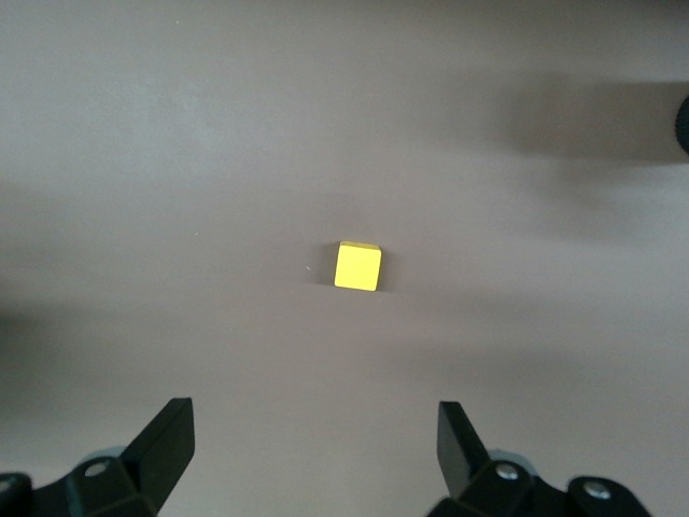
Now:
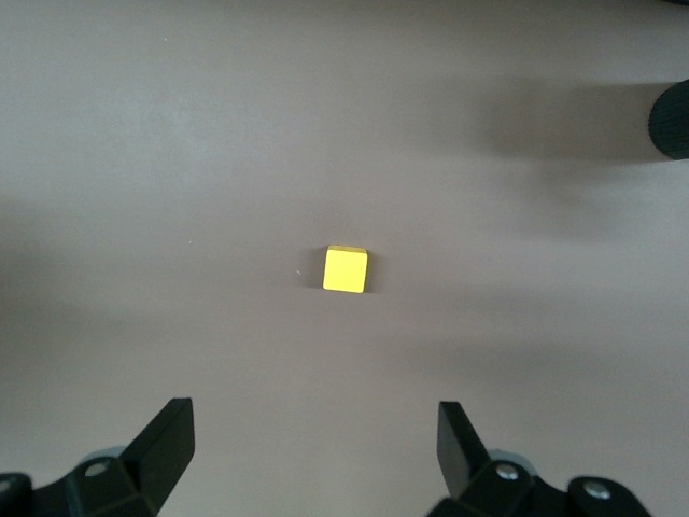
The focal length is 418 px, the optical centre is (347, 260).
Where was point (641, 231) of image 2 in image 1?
[663, 234]
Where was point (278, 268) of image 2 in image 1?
[287, 264]
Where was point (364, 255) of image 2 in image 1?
[378, 252]
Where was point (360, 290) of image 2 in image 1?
[372, 288]
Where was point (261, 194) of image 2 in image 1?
[271, 186]
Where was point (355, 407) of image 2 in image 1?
[363, 409]
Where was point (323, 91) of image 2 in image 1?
[339, 80]
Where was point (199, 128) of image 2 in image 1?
[210, 116]
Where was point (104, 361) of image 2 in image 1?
[104, 355]
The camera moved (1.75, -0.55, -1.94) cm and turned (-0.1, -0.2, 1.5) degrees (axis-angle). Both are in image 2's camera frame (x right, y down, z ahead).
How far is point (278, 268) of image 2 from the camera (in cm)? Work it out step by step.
Same point in image 1: (287, 264)
Lens distortion: small
With the camera's turn undone = (287, 264) rotated by (0.1, 0.2, -1.5) degrees = (289, 265)
Parallax in x = 289 - 278 = 11 px
Pixels from centre = 289 - 347 = -58 px
Depth = (focal length * move right - pixels from centre * move ahead) / parallax = (418 * 1.75 - (-58) * (-1.94)) / 11 = (731.5 - 112.52) / 11 = 618.98 / 11 = 56.3 cm
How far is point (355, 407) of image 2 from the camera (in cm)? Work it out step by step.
Same point in image 1: (363, 409)
Lens distortion: small
With the camera's turn undone = (363, 409) rotated by (0.1, 0.2, -1.5) degrees = (368, 408)
Parallax in x = 368 - 355 = 13 px
Pixels from centre = 368 - 347 = 21 px
Depth = (focal length * move right - pixels from centre * move ahead) / parallax = (418 * 1.75 - 21 * (-1.94)) / 13 = (731.5 - (-40.74)) / 13 = 772.24 / 13 = 59.4 cm
